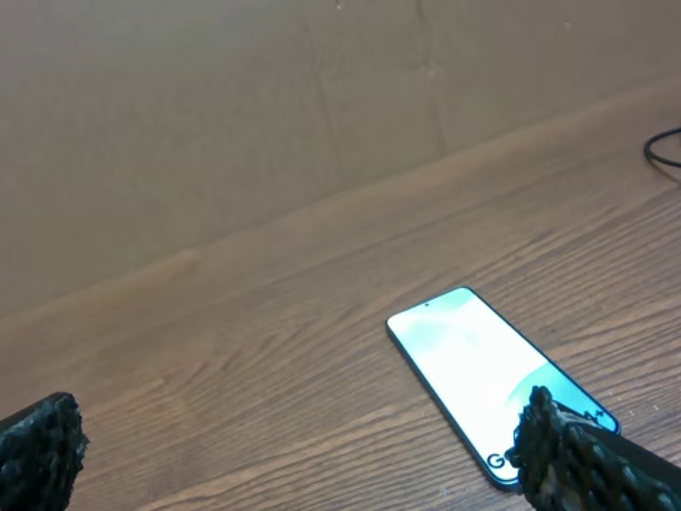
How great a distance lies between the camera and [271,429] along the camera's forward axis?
315mm

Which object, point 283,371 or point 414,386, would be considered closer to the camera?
point 414,386

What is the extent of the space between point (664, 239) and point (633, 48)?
1.395ft

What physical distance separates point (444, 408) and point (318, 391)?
3.64 inches

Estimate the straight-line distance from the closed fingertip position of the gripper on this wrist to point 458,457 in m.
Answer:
0.204

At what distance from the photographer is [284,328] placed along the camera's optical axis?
0.409 metres

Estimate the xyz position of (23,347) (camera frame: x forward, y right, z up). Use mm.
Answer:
(501, -364, -105)

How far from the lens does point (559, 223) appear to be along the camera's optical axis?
0.442m

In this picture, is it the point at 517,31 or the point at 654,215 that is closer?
the point at 654,215

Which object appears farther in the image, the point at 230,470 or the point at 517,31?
the point at 517,31

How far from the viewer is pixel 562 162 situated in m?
0.545

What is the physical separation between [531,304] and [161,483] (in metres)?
0.293

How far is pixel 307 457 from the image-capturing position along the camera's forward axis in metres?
0.289

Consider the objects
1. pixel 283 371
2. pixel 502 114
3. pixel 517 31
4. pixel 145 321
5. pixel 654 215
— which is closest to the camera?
pixel 283 371

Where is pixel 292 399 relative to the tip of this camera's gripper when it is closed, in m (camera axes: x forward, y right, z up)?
(0.240, -0.027, -0.071)

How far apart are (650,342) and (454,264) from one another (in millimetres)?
162

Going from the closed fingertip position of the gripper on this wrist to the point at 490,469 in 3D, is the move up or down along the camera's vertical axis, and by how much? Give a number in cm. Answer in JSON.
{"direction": "down", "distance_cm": 7.9}

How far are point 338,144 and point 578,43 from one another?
355 mm

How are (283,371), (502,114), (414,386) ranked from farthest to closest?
1. (502,114)
2. (283,371)
3. (414,386)

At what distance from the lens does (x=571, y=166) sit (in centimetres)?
53.0

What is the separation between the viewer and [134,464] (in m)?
0.316

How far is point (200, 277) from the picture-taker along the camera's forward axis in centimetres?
53.3

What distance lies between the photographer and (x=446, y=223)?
0.496 meters

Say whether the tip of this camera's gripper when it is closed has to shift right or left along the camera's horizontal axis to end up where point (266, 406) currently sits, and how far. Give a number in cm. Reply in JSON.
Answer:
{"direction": "left", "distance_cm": 4.7}

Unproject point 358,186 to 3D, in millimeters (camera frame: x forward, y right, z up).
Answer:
(642, 23, 95)

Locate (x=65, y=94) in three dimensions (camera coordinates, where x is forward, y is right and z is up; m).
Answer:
(0.502, -0.313, 0.184)

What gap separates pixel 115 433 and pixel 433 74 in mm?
545
